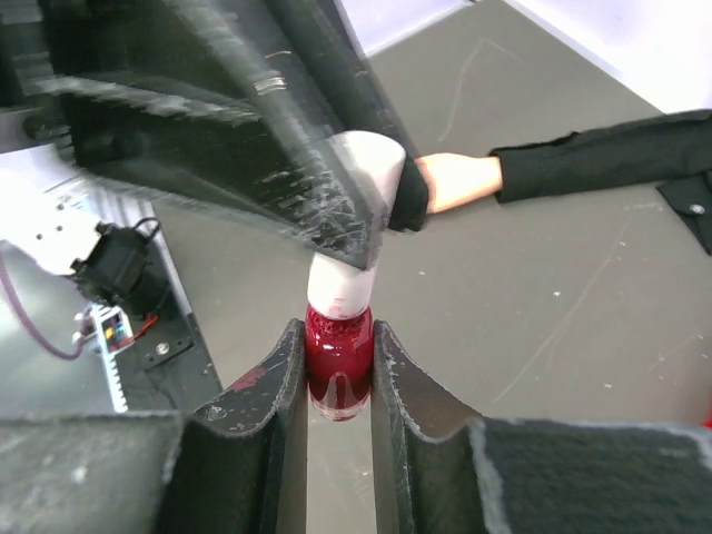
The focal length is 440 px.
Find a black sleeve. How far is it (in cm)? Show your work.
Location: (669, 147)
Endpoints: (600, 128), (609, 187)
Span in pixels = sqrt((609 - 600)^2 + (187 - 128)^2) = 60 px
Actual span: about 7.6 cm
Depth = focal length * actual span / span in pixels = 440 * 7.6 / 60 = 55.7 cm
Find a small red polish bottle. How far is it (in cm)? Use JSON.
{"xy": [339, 319], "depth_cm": 11.4}
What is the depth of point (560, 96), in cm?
65.3
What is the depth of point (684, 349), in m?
0.463
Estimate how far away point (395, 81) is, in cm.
72.7
